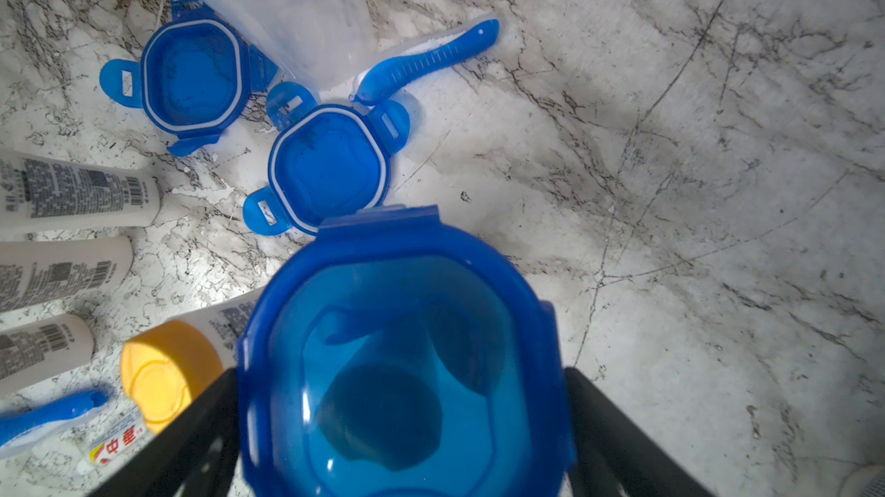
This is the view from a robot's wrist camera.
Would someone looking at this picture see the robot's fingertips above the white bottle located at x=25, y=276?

no

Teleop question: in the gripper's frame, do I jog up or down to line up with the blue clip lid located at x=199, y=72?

up

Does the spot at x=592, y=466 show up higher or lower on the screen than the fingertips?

lower

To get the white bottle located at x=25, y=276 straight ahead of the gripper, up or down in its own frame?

down

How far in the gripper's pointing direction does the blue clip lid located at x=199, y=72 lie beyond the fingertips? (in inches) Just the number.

8.0

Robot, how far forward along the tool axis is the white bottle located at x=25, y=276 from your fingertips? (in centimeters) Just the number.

8.3

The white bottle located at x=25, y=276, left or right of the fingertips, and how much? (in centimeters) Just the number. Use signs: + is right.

-20.9

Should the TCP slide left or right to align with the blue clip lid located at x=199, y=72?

left

